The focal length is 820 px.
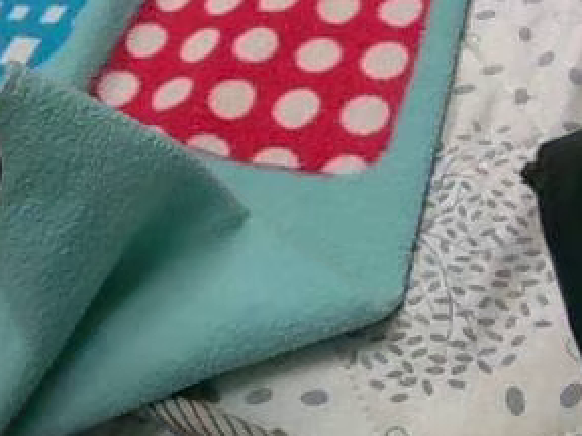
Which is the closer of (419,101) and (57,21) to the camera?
(419,101)

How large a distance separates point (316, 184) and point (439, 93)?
0.141 feet

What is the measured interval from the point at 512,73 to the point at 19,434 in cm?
15.6

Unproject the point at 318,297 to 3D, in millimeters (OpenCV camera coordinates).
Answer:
(6, 18, 194)

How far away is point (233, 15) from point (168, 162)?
8.9 centimetres

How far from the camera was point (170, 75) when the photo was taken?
246mm

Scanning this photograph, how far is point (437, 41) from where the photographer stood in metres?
0.234

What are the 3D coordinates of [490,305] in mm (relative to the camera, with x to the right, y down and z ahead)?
(44, 19, 191)

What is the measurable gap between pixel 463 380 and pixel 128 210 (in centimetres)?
8.0

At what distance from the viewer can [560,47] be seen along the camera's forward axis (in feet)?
0.743

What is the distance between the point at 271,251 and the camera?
201mm

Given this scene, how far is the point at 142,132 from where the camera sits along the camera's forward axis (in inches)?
6.99

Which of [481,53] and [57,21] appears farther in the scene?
[57,21]

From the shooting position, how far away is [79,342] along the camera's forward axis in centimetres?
19.9

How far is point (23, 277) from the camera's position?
0.586 feet

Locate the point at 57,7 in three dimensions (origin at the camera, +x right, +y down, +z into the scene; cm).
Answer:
(-8.1, -7.3, 27.4)

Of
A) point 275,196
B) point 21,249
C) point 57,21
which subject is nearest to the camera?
point 21,249

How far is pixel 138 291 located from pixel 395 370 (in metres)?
0.063

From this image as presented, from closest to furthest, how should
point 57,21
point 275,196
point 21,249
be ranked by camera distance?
point 21,249 → point 275,196 → point 57,21

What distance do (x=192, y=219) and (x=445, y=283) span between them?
0.060 metres

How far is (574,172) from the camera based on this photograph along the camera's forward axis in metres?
0.095

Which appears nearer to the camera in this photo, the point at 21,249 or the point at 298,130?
the point at 21,249

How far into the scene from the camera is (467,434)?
0.178 m
